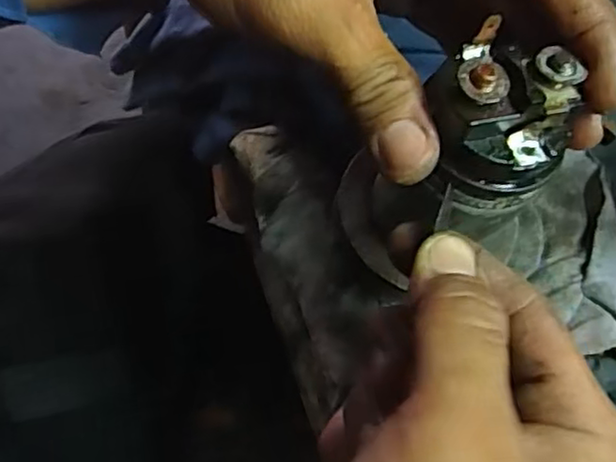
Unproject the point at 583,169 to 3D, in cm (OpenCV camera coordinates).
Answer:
(12.7, -3.0, 30.6)

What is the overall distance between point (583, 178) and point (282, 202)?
0.454 feet

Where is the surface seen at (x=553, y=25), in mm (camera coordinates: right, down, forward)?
(72, -61, 189)

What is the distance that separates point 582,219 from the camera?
292mm

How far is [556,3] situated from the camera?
182 mm

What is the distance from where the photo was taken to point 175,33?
0.319 metres

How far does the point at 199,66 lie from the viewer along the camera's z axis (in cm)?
32.1

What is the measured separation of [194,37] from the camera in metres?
0.312

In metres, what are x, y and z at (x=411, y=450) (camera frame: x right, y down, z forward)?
(0.022, 0.046, 0.148)

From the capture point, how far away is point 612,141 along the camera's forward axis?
0.314 meters

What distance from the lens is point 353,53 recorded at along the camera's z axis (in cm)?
18.5

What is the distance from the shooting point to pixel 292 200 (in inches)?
11.46

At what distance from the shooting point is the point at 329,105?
0.947ft
